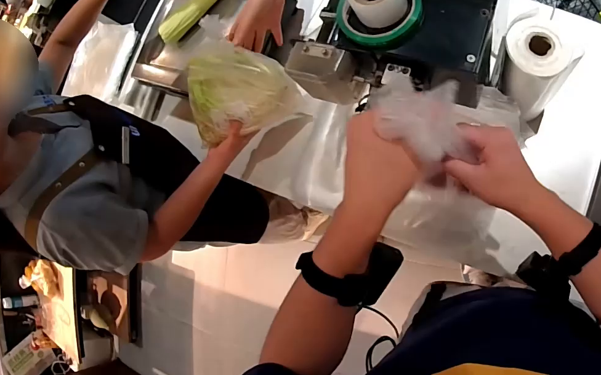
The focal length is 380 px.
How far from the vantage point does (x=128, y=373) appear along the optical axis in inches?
80.00

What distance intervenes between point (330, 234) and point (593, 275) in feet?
0.900

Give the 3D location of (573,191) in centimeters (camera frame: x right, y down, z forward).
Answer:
(52.4, 0.6, 59.9)

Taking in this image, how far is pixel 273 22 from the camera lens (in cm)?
66.2

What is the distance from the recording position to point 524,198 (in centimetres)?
34.6

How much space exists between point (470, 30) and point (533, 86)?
0.203 metres

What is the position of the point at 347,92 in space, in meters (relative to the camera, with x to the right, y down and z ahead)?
(0.051, -0.109, 0.424)

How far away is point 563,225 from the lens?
0.325 meters

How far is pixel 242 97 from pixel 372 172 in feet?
1.344

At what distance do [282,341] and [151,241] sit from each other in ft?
1.489

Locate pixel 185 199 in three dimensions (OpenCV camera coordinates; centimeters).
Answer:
(-24.1, 2.3, 75.9)

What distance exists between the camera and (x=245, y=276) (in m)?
1.793

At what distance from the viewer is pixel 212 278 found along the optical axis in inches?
72.81

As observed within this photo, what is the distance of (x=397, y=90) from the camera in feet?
1.033

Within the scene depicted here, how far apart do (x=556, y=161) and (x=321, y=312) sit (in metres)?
0.586

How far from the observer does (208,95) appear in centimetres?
66.9

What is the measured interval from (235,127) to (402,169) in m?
0.465

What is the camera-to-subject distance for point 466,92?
1.400 feet
